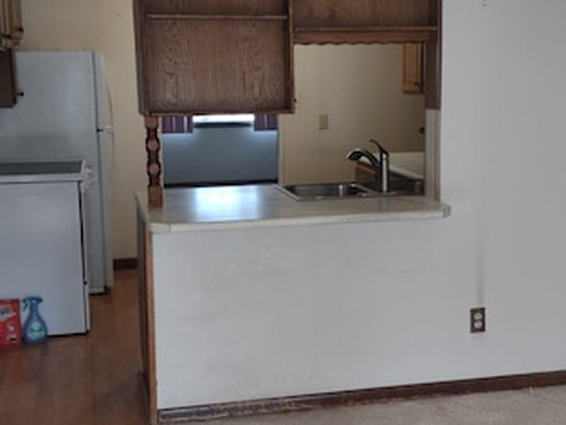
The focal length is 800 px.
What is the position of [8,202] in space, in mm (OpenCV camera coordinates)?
(-1465, -53, 4329)

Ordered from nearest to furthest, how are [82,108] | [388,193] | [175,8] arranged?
1. [175,8]
2. [388,193]
3. [82,108]

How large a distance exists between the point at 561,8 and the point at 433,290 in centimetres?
133

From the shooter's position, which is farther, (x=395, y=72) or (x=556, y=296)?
(x=395, y=72)

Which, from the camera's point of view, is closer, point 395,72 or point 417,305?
point 417,305

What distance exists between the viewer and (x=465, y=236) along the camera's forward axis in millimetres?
3466

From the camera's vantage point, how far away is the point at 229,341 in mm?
3320

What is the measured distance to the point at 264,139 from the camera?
26.6 feet

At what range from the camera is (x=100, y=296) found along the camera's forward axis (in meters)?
5.31

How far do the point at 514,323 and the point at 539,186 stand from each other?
2.05 ft

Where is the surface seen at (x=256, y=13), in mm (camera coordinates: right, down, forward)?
(-106, -815, 3274)

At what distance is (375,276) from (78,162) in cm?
222

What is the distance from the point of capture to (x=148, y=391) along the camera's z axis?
339 centimetres

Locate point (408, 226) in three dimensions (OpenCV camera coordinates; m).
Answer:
(0.53, 0.06, 3.40)

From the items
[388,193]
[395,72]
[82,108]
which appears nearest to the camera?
[388,193]

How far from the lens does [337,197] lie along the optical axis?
12.7 ft

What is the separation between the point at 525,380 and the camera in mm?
3608

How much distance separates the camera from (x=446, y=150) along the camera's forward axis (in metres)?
3.40

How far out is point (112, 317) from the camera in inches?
191

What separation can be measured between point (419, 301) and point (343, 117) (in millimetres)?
2972

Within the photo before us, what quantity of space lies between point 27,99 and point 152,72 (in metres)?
2.08

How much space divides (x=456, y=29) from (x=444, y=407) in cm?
160

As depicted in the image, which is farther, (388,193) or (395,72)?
(395,72)
